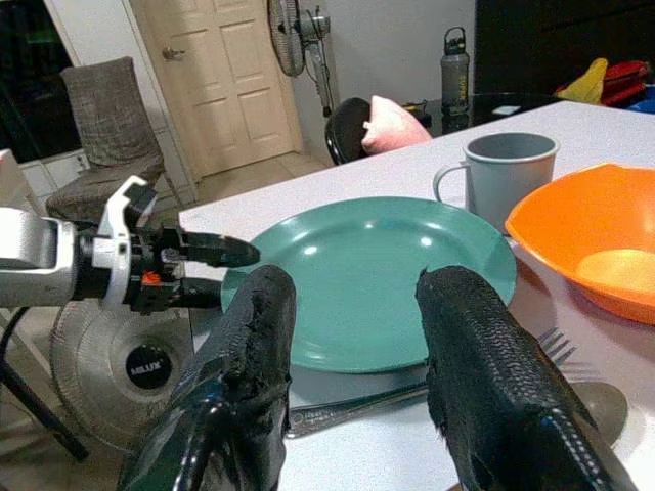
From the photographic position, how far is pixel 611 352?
0.853ft

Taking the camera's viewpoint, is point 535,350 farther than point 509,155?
No

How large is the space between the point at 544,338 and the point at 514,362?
0.251 meters

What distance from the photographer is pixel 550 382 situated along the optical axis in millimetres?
59

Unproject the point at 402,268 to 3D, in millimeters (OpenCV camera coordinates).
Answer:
(65, 23, 360)

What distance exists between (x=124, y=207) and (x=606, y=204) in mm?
393

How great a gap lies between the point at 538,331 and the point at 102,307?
1.031ft

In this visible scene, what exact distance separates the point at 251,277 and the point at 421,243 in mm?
311

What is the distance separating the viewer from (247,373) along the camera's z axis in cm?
6.3

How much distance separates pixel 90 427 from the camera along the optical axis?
2.788 ft

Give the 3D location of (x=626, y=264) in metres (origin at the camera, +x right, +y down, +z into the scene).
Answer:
(0.236, 0.018, 0.325)

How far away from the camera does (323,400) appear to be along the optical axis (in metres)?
0.264

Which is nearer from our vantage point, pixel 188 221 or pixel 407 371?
pixel 407 371

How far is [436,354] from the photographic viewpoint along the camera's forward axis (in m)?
0.086

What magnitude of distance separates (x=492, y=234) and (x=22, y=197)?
122.2 cm

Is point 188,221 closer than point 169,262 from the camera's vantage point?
No

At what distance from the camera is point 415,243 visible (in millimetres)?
388

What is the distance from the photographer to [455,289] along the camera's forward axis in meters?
0.081

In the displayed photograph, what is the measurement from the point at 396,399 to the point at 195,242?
194 millimetres

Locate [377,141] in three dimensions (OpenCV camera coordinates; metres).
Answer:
(0.110, -0.220, 0.913)

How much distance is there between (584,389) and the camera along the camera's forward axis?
0.741 feet

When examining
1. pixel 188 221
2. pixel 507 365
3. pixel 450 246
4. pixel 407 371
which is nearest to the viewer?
pixel 507 365

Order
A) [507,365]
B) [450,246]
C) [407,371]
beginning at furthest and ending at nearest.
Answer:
[450,246], [407,371], [507,365]
